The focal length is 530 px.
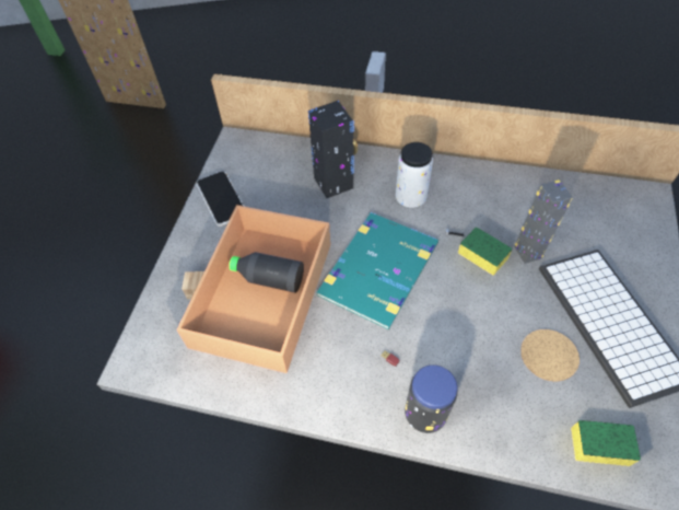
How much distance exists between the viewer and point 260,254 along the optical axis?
1047 mm

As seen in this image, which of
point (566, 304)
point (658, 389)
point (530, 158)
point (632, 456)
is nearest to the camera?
point (632, 456)

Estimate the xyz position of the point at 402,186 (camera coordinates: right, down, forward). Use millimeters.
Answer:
(134, -145, 1139)

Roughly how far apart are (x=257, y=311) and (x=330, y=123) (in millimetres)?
398

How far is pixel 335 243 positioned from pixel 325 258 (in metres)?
0.049

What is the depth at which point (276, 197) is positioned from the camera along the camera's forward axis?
1214 millimetres

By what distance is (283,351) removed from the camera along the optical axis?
910mm

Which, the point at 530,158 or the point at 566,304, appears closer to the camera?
the point at 566,304

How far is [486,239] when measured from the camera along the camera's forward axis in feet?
3.567

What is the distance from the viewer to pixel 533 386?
0.943 metres

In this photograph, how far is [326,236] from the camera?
1070 mm

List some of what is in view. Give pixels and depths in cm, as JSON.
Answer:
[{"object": "bottle", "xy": [269, 270], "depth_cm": 102.3}, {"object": "coaster", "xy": [550, 355], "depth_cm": 97.3}, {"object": "box", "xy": [331, 148], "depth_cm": 109.2}, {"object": "jar", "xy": [430, 398], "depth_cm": 80.0}]

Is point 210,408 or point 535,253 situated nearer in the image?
point 210,408

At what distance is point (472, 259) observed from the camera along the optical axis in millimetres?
1091

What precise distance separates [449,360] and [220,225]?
1.849 feet

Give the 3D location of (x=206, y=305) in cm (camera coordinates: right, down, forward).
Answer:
(-26.2, 10.0, 103.5)

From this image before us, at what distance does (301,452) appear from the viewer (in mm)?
1767

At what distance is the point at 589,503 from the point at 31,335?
207.8cm
